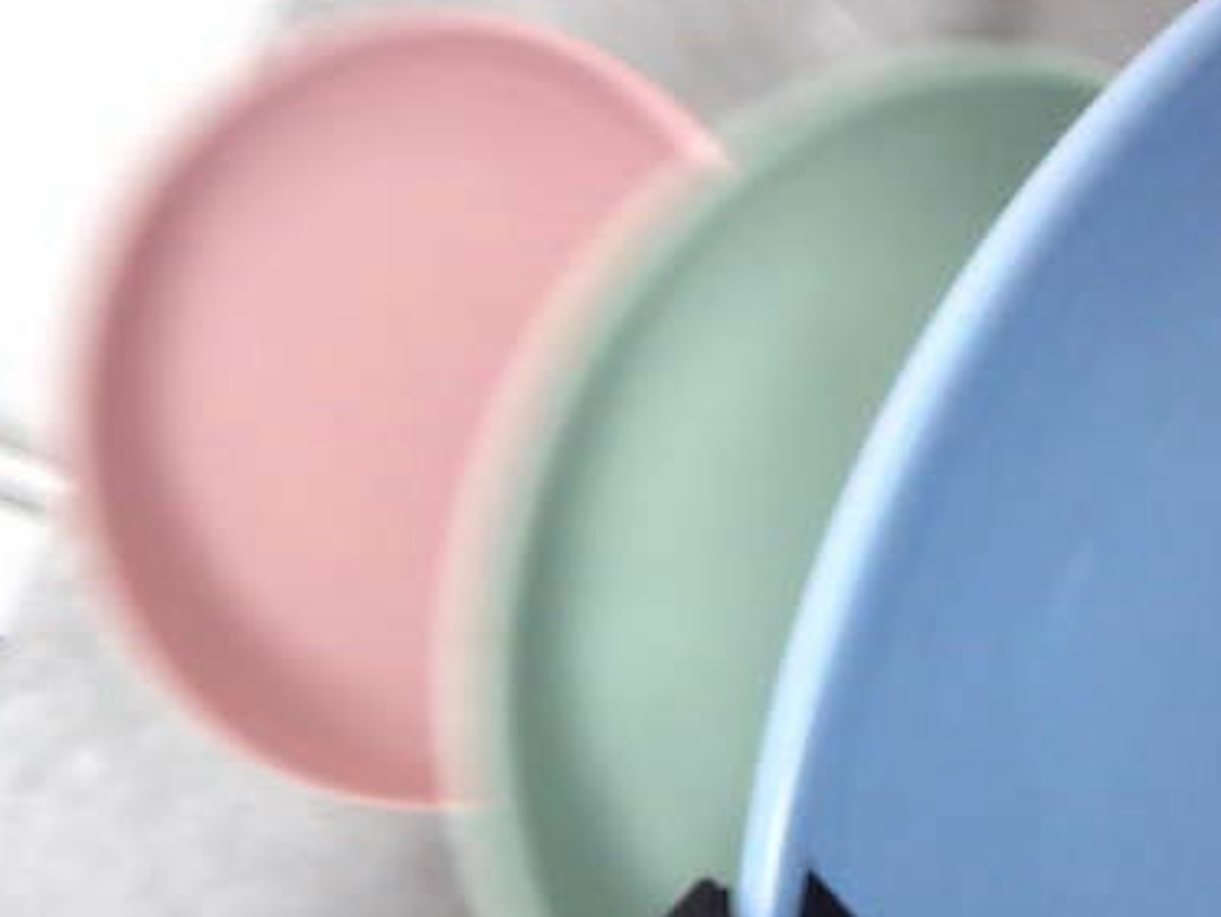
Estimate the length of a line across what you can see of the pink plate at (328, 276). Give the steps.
Actual size: about 17.8 cm
Opposite edges: (197, 704), (490, 21)
Apparent size = sqrt((490 - 197)^2 + (704 - 21)^2) = 743 px
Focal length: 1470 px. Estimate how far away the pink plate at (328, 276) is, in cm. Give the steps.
Depth = focal length * actual size / apparent size = 1470 * 17.8 / 743 = 35.2 cm
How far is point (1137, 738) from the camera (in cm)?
15.6
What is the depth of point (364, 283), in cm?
37.1
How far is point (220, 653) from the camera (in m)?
0.365
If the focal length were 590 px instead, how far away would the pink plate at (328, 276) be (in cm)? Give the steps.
Depth = focal length * actual size / apparent size = 590 * 17.8 / 743 = 14.1 cm
